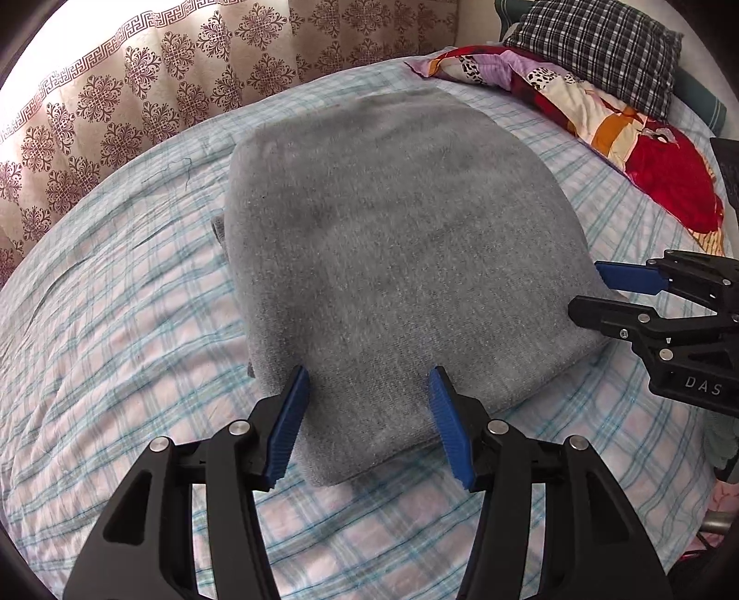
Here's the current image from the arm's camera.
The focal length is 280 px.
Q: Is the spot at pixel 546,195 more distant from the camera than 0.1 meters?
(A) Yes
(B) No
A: A
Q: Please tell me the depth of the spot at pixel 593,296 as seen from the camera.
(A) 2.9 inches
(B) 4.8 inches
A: B
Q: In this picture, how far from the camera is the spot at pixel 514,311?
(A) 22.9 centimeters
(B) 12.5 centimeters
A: B
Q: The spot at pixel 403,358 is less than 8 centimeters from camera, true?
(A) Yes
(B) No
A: B
